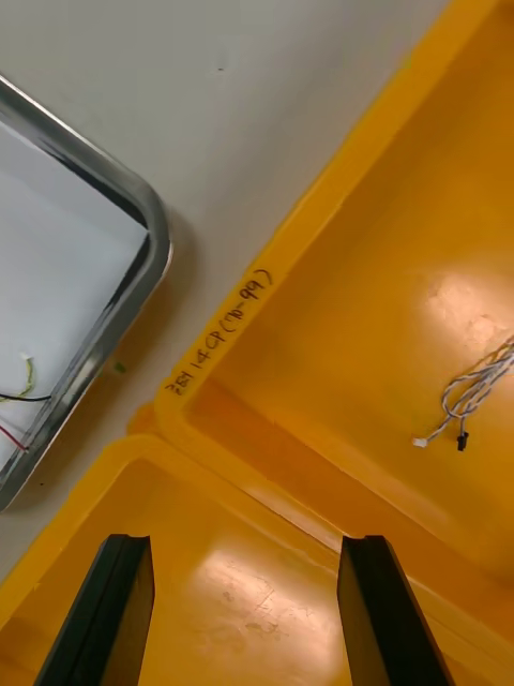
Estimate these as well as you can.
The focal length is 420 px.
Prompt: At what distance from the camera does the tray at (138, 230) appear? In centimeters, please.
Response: 25.2 centimeters

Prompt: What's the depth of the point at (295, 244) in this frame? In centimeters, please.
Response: 19.5 centimeters

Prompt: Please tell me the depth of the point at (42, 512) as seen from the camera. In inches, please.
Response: 12.4 inches

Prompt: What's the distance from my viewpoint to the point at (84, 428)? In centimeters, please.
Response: 29.6 centimeters

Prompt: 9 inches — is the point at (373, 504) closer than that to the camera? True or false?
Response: False

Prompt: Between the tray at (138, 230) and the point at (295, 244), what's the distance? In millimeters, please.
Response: 106 millimeters

